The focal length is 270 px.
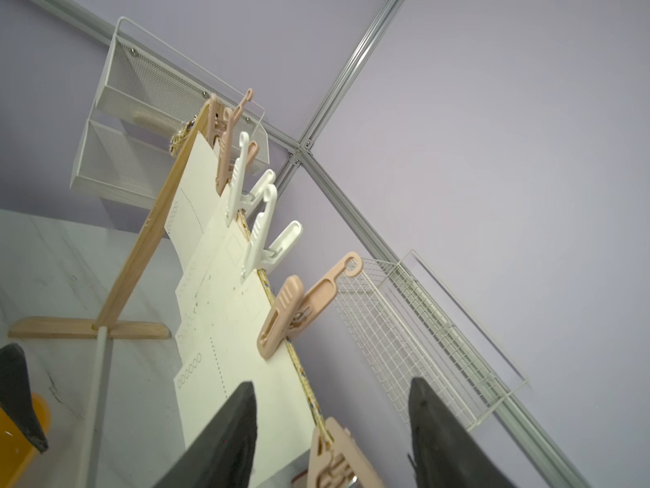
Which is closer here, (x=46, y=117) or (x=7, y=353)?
(x=7, y=353)

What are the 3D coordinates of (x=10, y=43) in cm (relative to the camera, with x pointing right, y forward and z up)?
(-53.6, 46.6, 31.8)

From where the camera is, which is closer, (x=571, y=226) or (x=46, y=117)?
(x=571, y=226)

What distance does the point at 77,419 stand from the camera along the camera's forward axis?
413 millimetres

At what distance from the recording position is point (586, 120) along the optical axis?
1.342ft

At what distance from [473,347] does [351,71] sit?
715 mm

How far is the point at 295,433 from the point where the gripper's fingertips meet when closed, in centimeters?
5.9

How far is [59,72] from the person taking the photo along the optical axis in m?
0.515

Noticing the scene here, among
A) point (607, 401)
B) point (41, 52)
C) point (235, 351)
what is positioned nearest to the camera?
point (235, 351)

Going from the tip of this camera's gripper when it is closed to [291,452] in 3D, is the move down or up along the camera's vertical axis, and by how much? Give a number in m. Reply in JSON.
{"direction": "down", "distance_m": 0.047}

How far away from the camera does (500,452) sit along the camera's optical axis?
1.377ft

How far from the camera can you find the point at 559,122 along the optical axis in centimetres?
43.2

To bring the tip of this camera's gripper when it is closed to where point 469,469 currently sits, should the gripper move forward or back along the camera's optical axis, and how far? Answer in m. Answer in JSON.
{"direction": "back", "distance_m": 0.037}

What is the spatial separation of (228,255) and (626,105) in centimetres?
56.9

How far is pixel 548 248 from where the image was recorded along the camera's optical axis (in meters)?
0.417

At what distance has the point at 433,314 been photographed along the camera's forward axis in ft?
1.651

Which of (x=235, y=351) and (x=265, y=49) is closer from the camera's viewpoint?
(x=235, y=351)

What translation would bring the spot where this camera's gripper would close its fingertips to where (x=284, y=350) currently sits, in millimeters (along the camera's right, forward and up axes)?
(-24, 53, -4)

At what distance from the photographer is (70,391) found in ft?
1.415

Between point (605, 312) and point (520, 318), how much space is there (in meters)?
0.098

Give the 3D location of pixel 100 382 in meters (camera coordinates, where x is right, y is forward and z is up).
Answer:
(-0.371, 0.462, -0.212)

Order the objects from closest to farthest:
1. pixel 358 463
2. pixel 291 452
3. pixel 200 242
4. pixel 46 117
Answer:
pixel 358 463 < pixel 291 452 < pixel 200 242 < pixel 46 117

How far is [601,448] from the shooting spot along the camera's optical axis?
351 mm

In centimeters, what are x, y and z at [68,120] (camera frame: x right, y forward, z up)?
(-52.8, 56.4, 23.7)

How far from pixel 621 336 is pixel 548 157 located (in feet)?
0.846

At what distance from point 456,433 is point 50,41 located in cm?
76.6

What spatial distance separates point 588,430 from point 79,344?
2.580 feet
